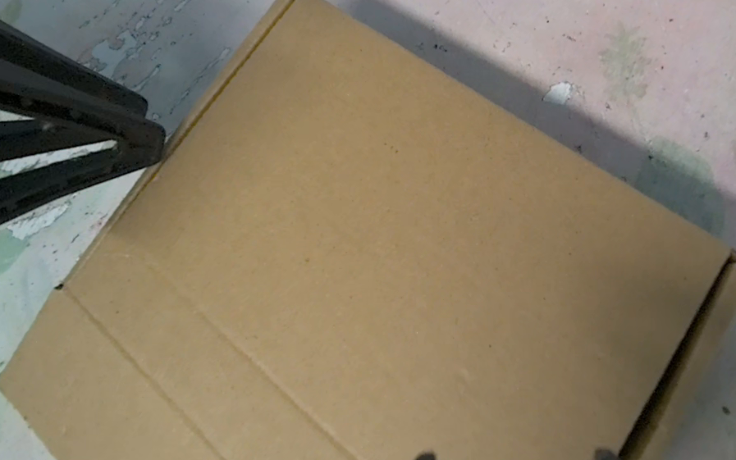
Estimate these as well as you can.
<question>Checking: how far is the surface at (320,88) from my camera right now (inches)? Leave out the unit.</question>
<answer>8.7</answer>
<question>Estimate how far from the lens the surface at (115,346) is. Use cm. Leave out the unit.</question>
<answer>23.2</answer>
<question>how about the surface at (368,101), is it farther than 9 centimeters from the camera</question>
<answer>yes</answer>
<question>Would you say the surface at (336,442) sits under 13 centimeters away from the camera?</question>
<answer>no</answer>
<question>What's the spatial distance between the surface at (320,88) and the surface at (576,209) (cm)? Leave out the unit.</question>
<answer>10.9</answer>
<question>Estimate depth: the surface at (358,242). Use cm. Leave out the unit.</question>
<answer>20.1</answer>
